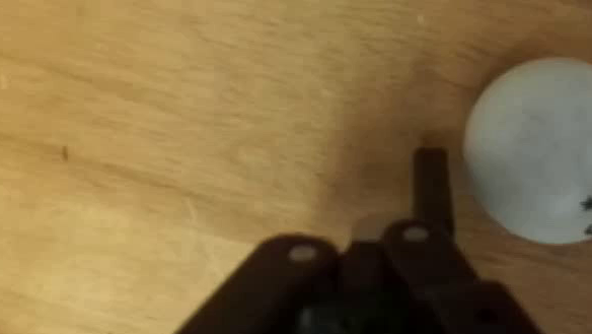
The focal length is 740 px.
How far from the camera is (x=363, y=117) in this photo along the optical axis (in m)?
0.181

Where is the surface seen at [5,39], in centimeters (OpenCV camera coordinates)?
(-6.9, -3.1, 19.0)

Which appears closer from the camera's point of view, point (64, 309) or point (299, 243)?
point (299, 243)

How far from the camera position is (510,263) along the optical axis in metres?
0.183

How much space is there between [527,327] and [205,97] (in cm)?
11.2

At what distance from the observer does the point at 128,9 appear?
184 mm

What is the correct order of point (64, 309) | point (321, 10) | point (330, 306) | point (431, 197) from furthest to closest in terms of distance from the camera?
point (64, 309) > point (321, 10) > point (431, 197) > point (330, 306)

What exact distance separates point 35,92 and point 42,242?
0.123 ft

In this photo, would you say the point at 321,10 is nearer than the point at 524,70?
No

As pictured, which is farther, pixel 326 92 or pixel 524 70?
pixel 326 92

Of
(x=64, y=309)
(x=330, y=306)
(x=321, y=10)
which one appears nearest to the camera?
(x=330, y=306)

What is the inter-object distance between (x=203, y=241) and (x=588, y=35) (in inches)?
4.24

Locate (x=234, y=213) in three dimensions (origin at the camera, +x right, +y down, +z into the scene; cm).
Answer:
(-1.5, 1.1, 19.1)

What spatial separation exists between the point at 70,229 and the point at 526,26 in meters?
0.123

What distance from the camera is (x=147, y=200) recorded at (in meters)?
0.194

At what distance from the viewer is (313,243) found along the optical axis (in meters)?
0.123

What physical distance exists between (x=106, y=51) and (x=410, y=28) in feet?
0.241

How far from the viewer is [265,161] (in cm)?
18.7

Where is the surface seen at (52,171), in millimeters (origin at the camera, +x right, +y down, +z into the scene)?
(-59, 0, 196)

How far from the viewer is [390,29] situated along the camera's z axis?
17.5 centimetres

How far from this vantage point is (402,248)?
121mm

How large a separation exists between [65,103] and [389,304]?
0.356 feet

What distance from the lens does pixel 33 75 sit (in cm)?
19.1
